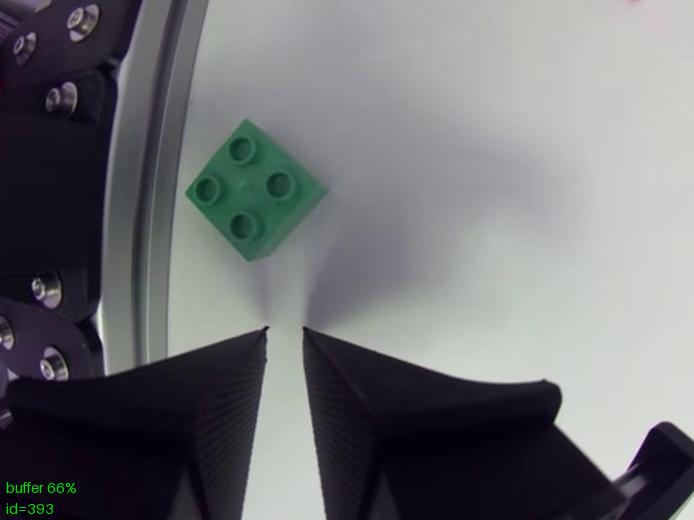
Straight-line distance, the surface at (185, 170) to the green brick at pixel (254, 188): 43 millimetres.
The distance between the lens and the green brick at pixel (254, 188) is 99 millimetres.
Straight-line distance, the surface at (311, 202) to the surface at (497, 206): 62 millimetres.
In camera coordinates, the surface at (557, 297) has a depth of 111 millimetres.
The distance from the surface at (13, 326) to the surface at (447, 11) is 208 millimetres.
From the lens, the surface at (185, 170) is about 120 millimetres away.
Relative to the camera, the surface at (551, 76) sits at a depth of 101 millimetres.
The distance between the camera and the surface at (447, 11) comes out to 103 millimetres.
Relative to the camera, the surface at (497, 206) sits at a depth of 110 millimetres.
